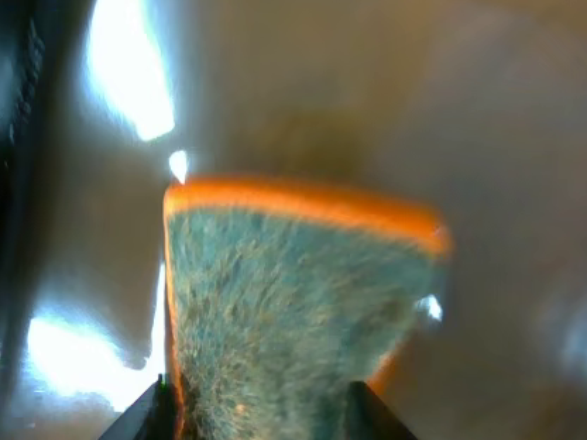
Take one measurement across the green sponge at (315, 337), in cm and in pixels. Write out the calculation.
Real span ≈ 4.7 cm
Opposite edges: (172, 337), (405, 337)
Span in pixels = 405 - 172 = 233 px
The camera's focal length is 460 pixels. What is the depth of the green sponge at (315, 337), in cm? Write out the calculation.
Distance = focal length * real span / span in pixels = 460 * 4.7 / 233 = 9.3 cm
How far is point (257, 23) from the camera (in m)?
0.098
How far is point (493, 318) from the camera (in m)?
0.106
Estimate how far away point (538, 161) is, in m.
0.099
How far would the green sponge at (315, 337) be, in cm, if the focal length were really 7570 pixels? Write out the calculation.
Distance = focal length * real span / span in pixels = 7570 * 4.7 / 233 = 152.7 cm
